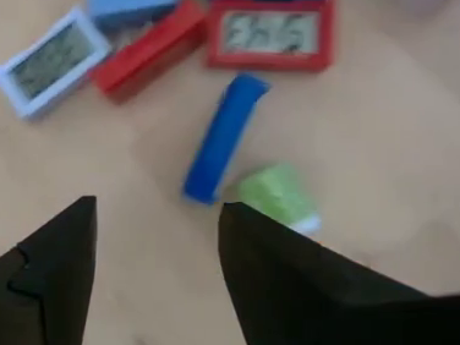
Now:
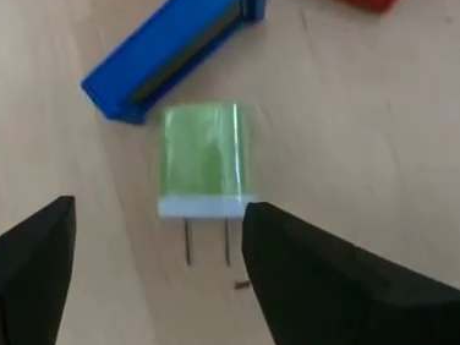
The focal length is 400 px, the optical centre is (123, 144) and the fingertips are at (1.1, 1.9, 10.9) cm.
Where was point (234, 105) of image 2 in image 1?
[278, 169]
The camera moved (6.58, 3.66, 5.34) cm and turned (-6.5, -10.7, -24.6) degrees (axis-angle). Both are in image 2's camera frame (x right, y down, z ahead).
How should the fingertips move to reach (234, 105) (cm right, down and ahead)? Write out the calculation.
Same point in image 1: (278, 169)
Lens distortion: small
With the camera's turn undone = (278, 169) rotated by (6.5, 10.7, 24.6) degrees = (350, 209)
Disparity in x = 350 - 234 = 116 px
Pixels from centre = 350 - 123 = 227 px
Depth = (focal length * move right - pixels from centre * move ahead) / disparity = (400 * 6.58 - 227 * 5.34) / 116 = (2632 - 1212.18) / 116 = 1419.82 / 116 = 12.2 cm
Right of the camera = (x - centre x) * depth / focal length = (234 - 123) * 12.2 / 400 = 3.4 cm
Down from the camera = (y - centre y) * depth / focal length = (105 - 144) * 12.2 / 400 = -1.2 cm
Offset = (right, down, depth) - fingertips = (3.4, -1.2, 12.2) - (1.1, 1.9, 10.9) = (2.3, -3.1, 1.3) cm
Between the fingers? no
